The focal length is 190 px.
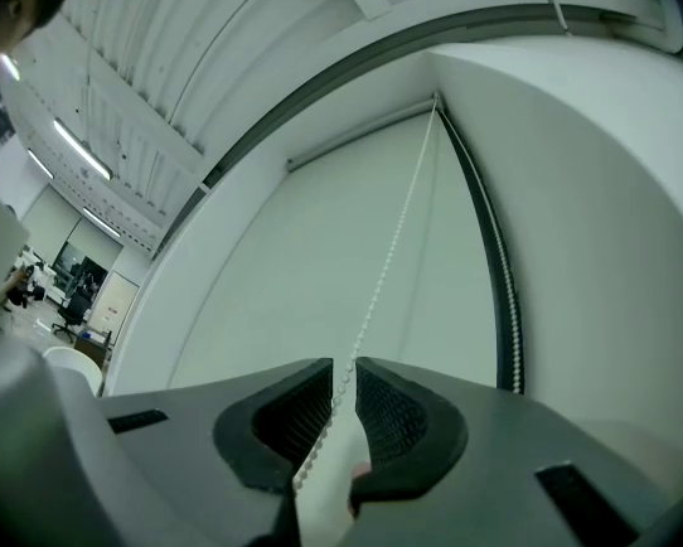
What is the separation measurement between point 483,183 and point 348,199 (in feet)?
0.94

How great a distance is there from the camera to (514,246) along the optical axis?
194mm

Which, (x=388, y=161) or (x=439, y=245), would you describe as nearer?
(x=439, y=245)

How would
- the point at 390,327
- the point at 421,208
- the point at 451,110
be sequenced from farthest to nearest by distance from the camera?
the point at 451,110
the point at 421,208
the point at 390,327

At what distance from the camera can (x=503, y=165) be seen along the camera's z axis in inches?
7.06

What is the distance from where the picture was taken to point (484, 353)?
0.509 feet

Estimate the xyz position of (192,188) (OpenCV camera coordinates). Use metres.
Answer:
(-1.386, -0.774, 1.410)

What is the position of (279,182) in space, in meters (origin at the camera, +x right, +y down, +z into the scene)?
(-0.305, -0.443, 0.848)

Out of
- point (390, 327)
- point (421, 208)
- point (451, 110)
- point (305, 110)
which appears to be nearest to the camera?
point (390, 327)

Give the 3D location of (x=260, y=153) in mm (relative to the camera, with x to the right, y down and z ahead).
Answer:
(-377, -551, 749)

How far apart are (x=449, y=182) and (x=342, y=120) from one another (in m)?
0.63

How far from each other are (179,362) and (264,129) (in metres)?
1.37

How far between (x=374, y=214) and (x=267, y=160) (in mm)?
729

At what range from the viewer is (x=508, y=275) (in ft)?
0.62

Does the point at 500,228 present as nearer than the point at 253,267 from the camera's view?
Yes

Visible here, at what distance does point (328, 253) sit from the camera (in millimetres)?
357

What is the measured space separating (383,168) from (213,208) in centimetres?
58.1

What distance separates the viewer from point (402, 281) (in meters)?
0.25

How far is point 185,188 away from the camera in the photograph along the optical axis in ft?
4.68

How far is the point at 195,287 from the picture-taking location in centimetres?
52.9

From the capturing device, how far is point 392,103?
21.95 inches

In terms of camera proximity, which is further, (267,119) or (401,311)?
(267,119)

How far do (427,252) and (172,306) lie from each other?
2.217 feet
